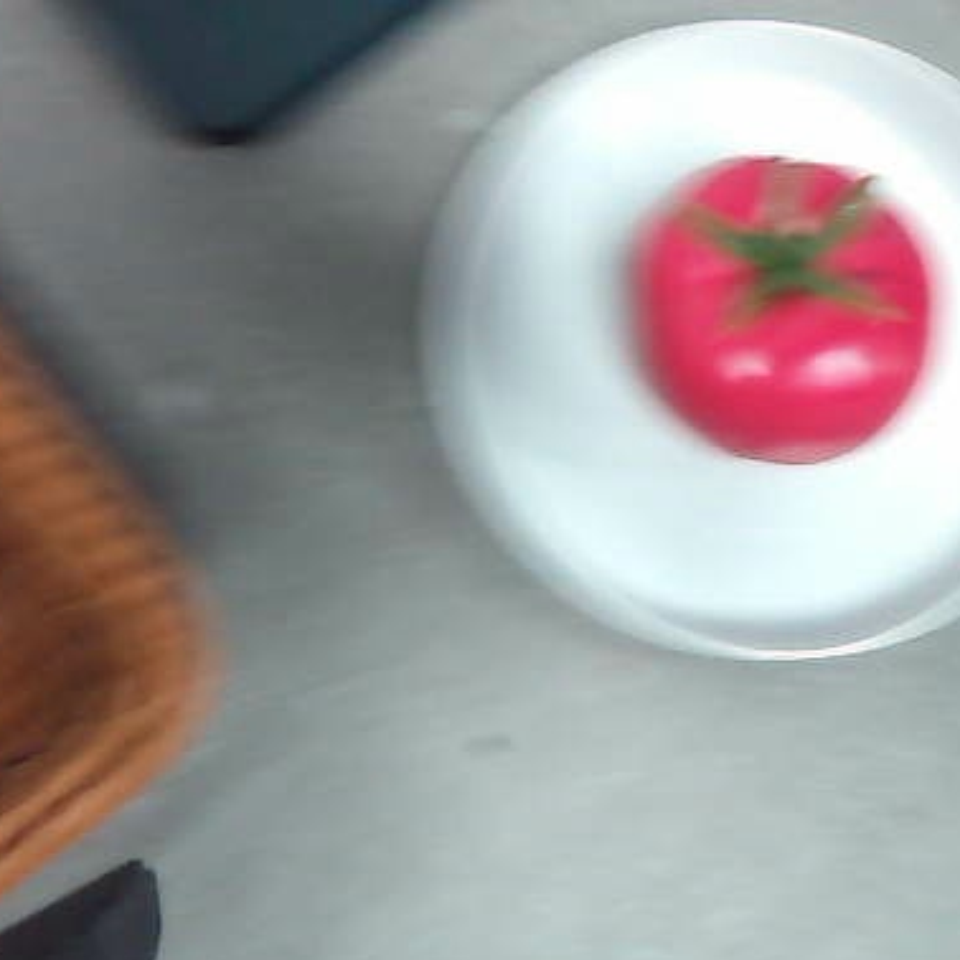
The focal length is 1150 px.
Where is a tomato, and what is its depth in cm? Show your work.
Location: (783, 298)
Endpoints: (783, 161), (783, 460)
Size in the image = 460 − 161 = 299 px
Physical size ≈ 7.9 cm
Distance from the camera = focal length × physical size ÷ size in the image = 1150 × 7.9 ÷ 299 = 30.4 cm
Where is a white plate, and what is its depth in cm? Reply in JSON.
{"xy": [699, 547], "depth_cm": 34.4}
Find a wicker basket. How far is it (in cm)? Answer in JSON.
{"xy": [72, 697], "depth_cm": 32.9}
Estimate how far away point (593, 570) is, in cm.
34.1
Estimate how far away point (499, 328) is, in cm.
34.4
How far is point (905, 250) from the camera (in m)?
0.306
